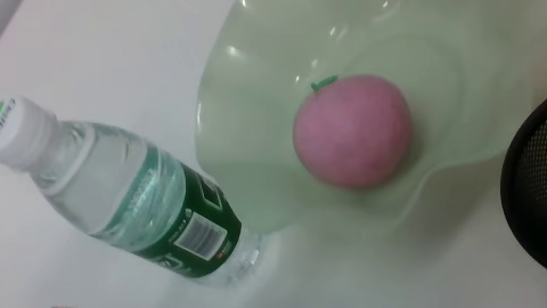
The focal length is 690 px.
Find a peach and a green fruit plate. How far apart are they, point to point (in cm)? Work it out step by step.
Peach: pixel (352, 129), depth: about 36.1 cm
Green fruit plate: pixel (455, 8), depth: about 40.8 cm
Difference in the image plane: about 10.0 cm
Depth difference = 40.8 - 36.1 = 4.7 cm
Straight-line distance = sqrt(difference in the image plane^2 + depth difference^2) = sqrt(10.0^2 + 4.7^2) = 11.0 cm
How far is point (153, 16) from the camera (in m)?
0.59
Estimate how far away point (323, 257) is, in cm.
40.5
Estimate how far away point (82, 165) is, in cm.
33.5
